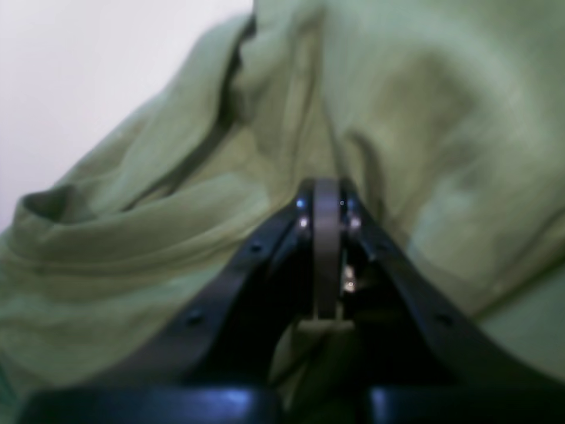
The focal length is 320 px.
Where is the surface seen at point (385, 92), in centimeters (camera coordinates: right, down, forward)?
(4.0, -4.6, 12.0)

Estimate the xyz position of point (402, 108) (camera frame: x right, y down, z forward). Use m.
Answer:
(0.047, -0.040, 0.120)

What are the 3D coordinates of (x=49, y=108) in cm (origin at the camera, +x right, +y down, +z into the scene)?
(-11.0, -5.0, 16.8)

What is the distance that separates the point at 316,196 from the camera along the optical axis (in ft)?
0.339

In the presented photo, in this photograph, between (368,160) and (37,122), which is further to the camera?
(37,122)

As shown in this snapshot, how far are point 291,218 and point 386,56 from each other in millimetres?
74

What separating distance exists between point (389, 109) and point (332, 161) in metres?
0.029

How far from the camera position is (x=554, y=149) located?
10.3 centimetres

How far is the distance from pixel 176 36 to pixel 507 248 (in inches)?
6.77

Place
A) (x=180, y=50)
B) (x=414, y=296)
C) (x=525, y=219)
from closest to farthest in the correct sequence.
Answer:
(x=414, y=296)
(x=525, y=219)
(x=180, y=50)

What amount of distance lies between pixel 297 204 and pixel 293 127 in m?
0.041

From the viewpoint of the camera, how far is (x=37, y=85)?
170 millimetres

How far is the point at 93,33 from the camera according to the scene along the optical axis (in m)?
0.167

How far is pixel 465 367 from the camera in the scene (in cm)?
4.8

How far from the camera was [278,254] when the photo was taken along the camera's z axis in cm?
8.7

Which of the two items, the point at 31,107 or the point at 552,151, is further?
the point at 31,107

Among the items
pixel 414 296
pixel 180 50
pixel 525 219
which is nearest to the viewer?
pixel 414 296

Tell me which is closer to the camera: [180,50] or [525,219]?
[525,219]

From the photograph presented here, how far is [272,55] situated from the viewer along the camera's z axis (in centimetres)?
13.0

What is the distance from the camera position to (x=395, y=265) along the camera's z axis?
7.5 cm

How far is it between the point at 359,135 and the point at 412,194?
0.031 m

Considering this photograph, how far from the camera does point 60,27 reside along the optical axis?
17.0 cm

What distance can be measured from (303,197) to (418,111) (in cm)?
5.9
